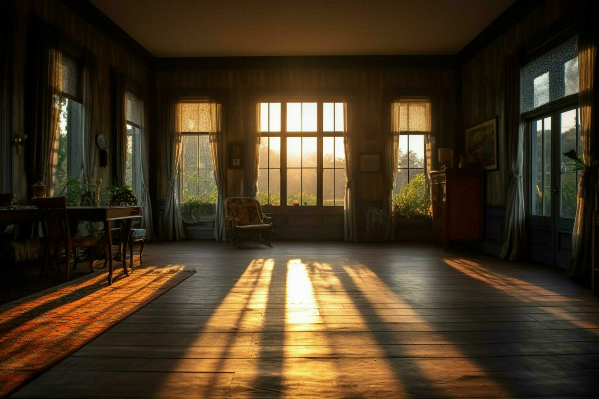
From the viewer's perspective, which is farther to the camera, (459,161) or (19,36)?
(459,161)

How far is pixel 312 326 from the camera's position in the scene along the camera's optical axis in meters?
3.00

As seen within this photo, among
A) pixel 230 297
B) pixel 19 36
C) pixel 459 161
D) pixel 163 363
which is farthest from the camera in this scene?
pixel 459 161

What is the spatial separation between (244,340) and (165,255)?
4436 millimetres

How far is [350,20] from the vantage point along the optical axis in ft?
23.4

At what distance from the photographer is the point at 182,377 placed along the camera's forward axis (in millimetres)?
2137

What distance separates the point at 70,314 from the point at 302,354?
1928 mm

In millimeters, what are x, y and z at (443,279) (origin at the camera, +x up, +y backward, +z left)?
(-891, -4805, -1607)

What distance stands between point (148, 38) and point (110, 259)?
505cm

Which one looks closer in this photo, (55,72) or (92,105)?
(55,72)

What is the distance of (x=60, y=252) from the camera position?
562cm

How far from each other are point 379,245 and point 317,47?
404 centimetres

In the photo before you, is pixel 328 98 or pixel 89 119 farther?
pixel 328 98

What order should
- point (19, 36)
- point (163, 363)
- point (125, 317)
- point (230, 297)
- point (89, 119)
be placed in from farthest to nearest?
point (89, 119) > point (19, 36) > point (230, 297) > point (125, 317) > point (163, 363)

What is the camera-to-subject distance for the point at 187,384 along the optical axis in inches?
80.7

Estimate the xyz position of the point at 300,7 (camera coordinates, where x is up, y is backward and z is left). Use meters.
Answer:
(2.96, -6.66, -0.01)

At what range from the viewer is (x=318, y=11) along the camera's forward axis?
680 centimetres

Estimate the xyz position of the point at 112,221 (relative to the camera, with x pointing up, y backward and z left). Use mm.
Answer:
(-379, -7508, 3248)

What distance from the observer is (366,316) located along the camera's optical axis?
3.27 meters

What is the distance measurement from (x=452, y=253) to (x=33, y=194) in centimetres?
610

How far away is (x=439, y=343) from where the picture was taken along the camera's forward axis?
2652 millimetres

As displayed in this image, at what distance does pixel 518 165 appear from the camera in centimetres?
641

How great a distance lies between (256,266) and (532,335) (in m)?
3.59
